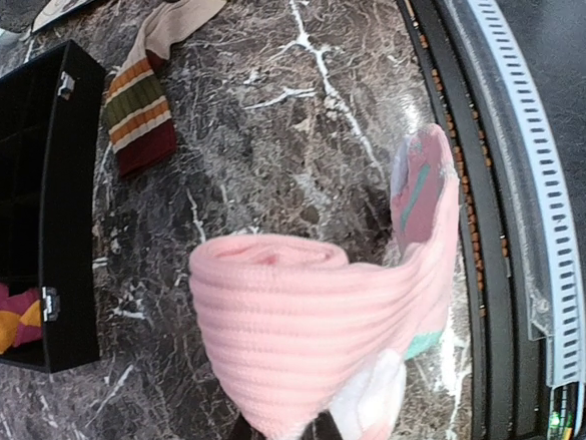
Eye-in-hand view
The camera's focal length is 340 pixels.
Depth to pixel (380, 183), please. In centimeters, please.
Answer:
29.4 cm
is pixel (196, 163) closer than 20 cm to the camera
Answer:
no
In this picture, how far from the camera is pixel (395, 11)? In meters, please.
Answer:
0.322 m
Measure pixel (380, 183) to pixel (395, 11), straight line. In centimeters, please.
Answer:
20.4 cm
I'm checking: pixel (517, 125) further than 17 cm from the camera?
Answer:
yes
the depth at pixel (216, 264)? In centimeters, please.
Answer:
6.7 cm
